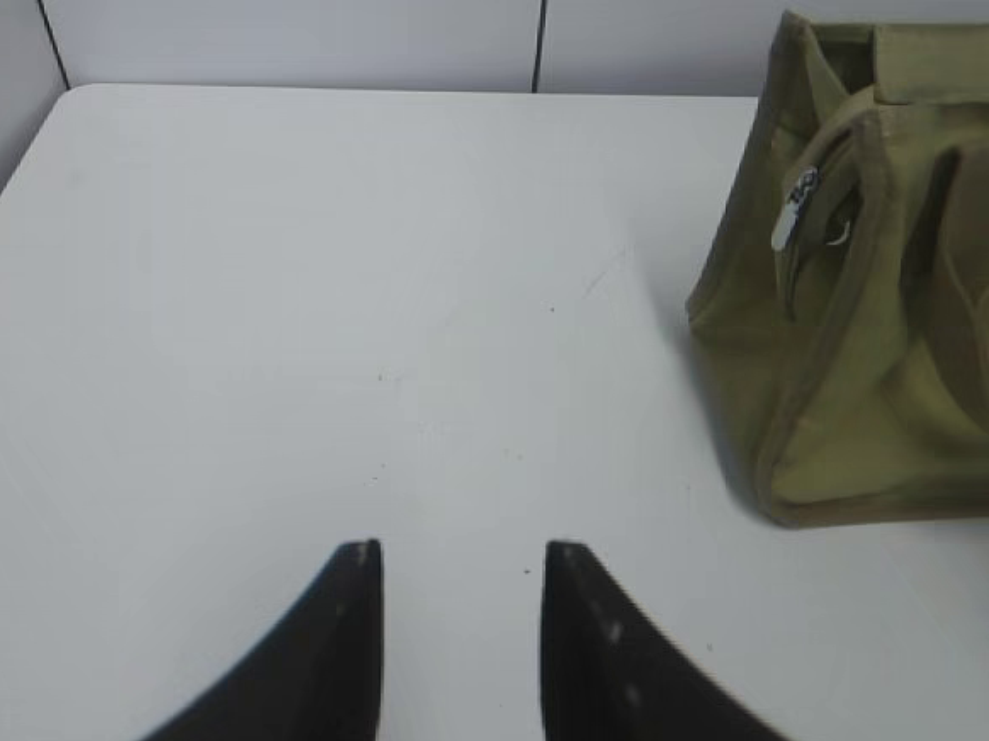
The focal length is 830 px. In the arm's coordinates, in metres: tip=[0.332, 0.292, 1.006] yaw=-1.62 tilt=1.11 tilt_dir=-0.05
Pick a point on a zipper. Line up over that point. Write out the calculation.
Zipper: pixel (797, 203)
Spot straight below the gripper: below the picture
Gap right in the picture ~ 0.149 m
Gap up in the picture ~ 0.249 m
Picture right, in the arm's axes = (cos(yaw), sin(yaw)) = (cos(-1.62), sin(-1.62)) = (-0.049, -0.999)
Picture up, in the arm's axes = (-sin(yaw), cos(yaw)) = (0.999, -0.049)
Move = gap right * picture right + gap up * picture up = 0.149 * (-0.049, -0.999) + 0.249 * (0.999, -0.049) = (0.241, -0.161) m
Goal = tip + move = (0.332, 0.292) + (0.241, -0.161) = (0.573, 0.131) m
Length of the move = sqrt(0.241**2 + (-0.161)**2) = 0.290 m
Lined up already (within 0.02 m)? 0.290 >= 0.02, so no
